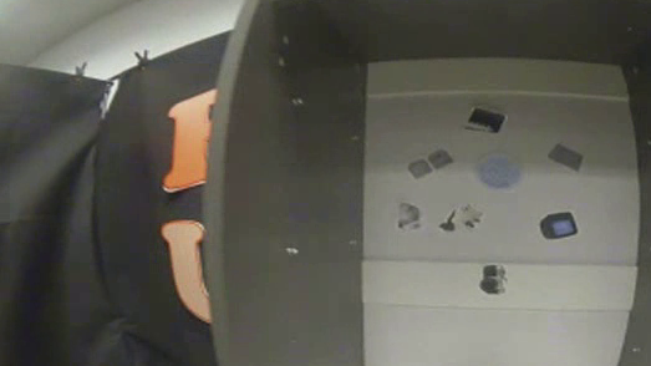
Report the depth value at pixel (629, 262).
Its depth is about 41.1 centimetres.
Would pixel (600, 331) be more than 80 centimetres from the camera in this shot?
no
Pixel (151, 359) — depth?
Looks like 94.0 centimetres.
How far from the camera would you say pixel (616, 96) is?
44.2 centimetres from the camera.
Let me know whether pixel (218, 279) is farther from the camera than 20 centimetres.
yes
